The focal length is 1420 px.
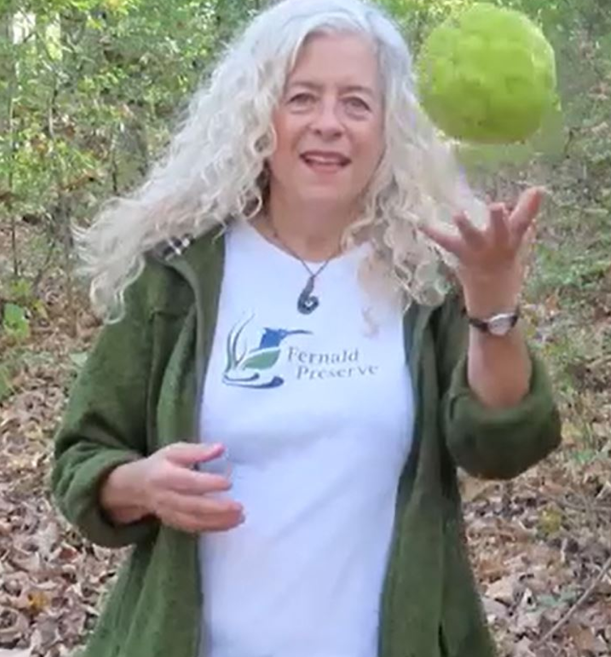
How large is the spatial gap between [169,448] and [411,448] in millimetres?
398

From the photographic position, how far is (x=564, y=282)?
829 cm

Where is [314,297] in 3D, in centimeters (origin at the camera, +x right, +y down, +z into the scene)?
(1, -5, 238)

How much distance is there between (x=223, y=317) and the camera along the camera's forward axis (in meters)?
2.38

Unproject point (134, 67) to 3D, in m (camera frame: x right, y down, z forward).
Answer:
(-1.23, -1.88, 10.25)

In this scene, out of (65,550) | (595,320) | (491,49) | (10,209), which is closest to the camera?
(491,49)

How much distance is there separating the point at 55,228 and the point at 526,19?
8154mm

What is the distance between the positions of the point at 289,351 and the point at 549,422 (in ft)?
1.43

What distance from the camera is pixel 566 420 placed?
647cm

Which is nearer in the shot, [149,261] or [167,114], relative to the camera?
[149,261]

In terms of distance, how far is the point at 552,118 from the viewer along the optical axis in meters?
2.34

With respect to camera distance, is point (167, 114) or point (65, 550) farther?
point (167, 114)

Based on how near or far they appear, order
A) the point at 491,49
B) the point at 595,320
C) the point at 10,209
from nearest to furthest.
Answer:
1. the point at 491,49
2. the point at 595,320
3. the point at 10,209

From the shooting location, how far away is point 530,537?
568 centimetres

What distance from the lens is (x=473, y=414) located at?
2177 millimetres

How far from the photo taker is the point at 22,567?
5741 mm

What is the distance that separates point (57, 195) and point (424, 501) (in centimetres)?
801

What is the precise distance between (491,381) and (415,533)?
0.28 metres

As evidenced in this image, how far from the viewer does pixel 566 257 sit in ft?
28.9

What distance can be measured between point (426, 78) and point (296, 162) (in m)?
0.26

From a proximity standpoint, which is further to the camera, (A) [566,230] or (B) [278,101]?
(A) [566,230]

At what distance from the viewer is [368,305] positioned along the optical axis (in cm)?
237

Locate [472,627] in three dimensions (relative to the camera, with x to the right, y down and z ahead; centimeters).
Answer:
(28, 50, 235)
